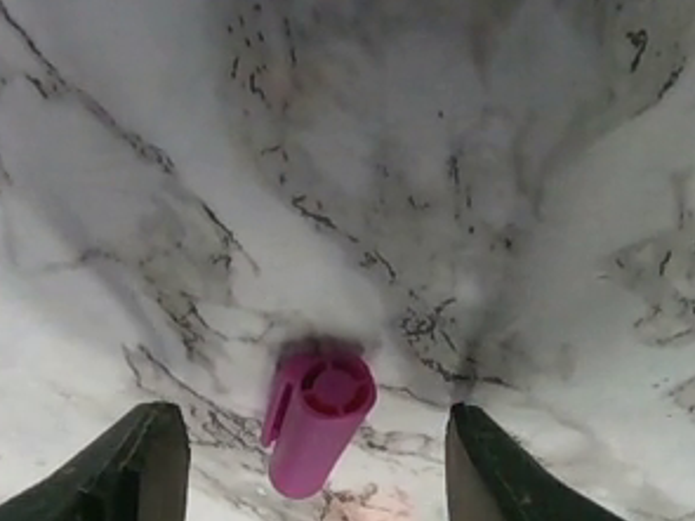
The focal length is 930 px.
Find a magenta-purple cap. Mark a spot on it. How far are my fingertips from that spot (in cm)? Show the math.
Where the fingertips would meet: pixel (312, 427), depth ~ 14.9 cm
Magenta-purple cap: pixel (323, 394), depth ~ 13.9 cm
Forward = object depth - fingertip depth = 13.9 - 14.9 = -1.0 cm
Right of the fingertips ~ 0.2 cm
Down from the fingertips ~ -0.6 cm
Distance = sqrt(forward**2 + right**2 + down**2) = sqrt((-1.0)**2 + 0.2**2 + (-0.6)**2) = 1.2 cm
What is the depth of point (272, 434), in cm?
16.0
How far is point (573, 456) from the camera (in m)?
0.163
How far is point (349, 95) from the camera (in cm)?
9.4
